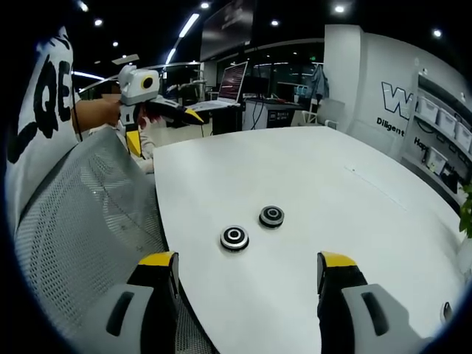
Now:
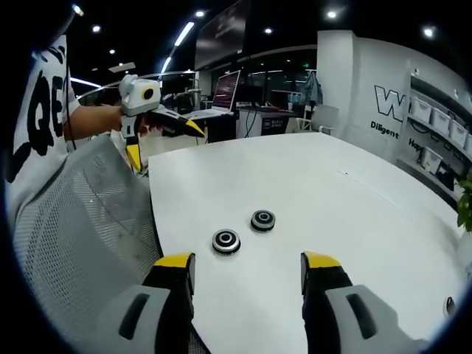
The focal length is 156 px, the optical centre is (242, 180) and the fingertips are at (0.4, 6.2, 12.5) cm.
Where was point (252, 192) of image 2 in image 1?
[260, 187]
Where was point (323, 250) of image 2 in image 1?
[336, 249]
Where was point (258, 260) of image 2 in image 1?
[267, 258]
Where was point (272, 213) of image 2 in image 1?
[281, 209]
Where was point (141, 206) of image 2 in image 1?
[146, 198]
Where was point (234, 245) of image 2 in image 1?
[242, 242]
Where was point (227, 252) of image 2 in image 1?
[235, 249]
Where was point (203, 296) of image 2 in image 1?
[209, 294]
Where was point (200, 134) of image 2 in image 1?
[199, 122]
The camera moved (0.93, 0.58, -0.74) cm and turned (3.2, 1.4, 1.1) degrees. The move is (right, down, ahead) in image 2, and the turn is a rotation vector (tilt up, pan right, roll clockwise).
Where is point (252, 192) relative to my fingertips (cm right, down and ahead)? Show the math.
In image 1: (260, 187)
Lens distortion: small
Without the rotation = (260, 187) rotated by (-3.2, -1.4, -1.1) degrees = (256, 195)
Disparity in x = 256 − 252 = 4 px, too small to triangulate
Depth by eye ≈ 36.2 cm
Right of the camera = (x − centre x) × depth ÷ focal length = (252 − 242) × 36.2 ÷ 156 = 2.3 cm
Down from the camera = (y − centre y) × depth ÷ focal length = (192 − 180) × 36.2 ÷ 156 = 2.8 cm
From the fingertips = (right, down, depth) − fingertips = (2.3, 2.8, 36.2) − (0.4, 6.2, 12.5) = (1.9, -3.4, 23.7) cm
Is that point where the fingertips would close? no
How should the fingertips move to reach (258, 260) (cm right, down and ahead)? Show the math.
In image 1: (267, 258)
Lens distortion: small
Without the rotation = (267, 258) rotated by (-3.2, -1.4, -1.1) degrees = (265, 268)
Disparity in y = 268 − 260 = 8 px, too small to triangulate
Depth by eye ≈ 21.0 cm
Right of the camera ≈ 2.3 cm
Down from the camera ≈ 11.9 cm
From the fingertips = (right, down, depth) − fingertips = (2.3, 11.9, 21.0) − (0.4, 6.2, 12.5) = (1.9, 5.7, 8.5) cm
Is that point where the fingertips would close? no
